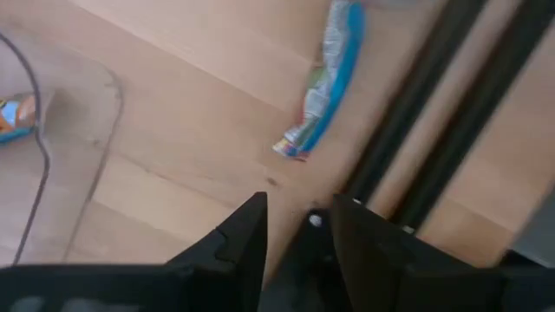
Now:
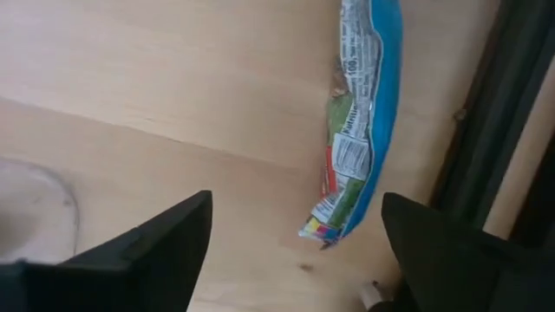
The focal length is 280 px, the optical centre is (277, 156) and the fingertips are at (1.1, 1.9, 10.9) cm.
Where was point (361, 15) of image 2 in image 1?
[341, 16]
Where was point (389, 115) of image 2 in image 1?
[344, 82]
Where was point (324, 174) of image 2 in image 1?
[297, 111]
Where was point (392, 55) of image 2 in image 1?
[354, 46]
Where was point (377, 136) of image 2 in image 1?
[334, 94]
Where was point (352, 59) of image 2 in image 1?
[330, 43]
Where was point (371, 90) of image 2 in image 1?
[337, 65]
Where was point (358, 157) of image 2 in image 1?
[320, 104]
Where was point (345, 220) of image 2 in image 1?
[303, 143]
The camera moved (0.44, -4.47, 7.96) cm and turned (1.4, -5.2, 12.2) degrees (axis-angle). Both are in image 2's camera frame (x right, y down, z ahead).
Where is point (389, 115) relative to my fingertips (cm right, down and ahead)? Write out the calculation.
In image 1: (344, 82)
Lens distortion: small
Without the rotation = (344, 82) rotated by (-1.4, 5.2, -12.2) degrees = (354, 72)
Parallax in y = 72 - 115 = -43 px
Pixels from centre = 72 - 156 = -84 px
Depth = (focal length * move down - pixels from centre * move ahead) / parallax = (280 * (-4.47) - (-84) * 7.96) / (-43) = (-1251.6 - (-668.64)) / (-43) = -582.96 / (-43) = 13.6 cm
Right of the camera = (x - centre x) * depth / focal length = (389 - 277) * 13.6 / 280 = 5.4 cm
Down from the camera = (y - centre y) * depth / focal length = (115 - 156) * 13.6 / 280 = -2.0 cm
Offset = (right, down, depth) - fingertips = (5.4, -2.0, 13.6) - (1.1, 1.9, 10.9) = (4.3, -3.9, 2.7) cm
If I closed now, would that point be between the fingertips? no
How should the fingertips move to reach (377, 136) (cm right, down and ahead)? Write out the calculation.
In image 1: (334, 94)
Lens distortion: small
Without the rotation = (334, 94) rotated by (-1.4, 5.2, -12.2) degrees = (346, 86)
Parallax in y = 86 - 136 = -50 px
Pixels from centre = 86 - 156 = -70 px
Depth = (focal length * move down - pixels from centre * move ahead) / parallax = (280 * (-4.47) - (-70) * 7.96) / (-50) = (-1251.6 - (-557.2)) / (-50) = -694.4 / (-50) = 13.9 cm
Right of the camera = (x - centre x) * depth / focal length = (377 - 277) * 13.9 / 280 = 5.0 cm
Down from the camera = (y - centre y) * depth / focal length = (136 - 156) * 13.9 / 280 = -1.0 cm
Offset = (right, down, depth) - fingertips = (5.0, -1.0, 13.9) - (1.1, 1.9, 10.9) = (3.9, -2.9, 3.0) cm
If I closed now, would that point be between the fingertips? no
